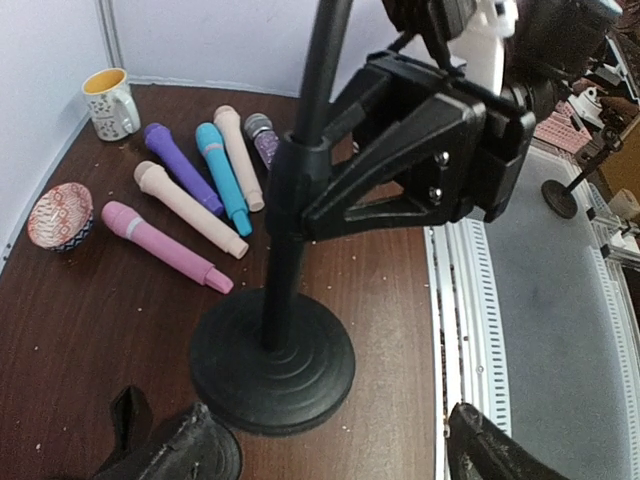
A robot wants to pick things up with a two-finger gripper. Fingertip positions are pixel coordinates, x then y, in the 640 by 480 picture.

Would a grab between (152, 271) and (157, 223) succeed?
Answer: Yes

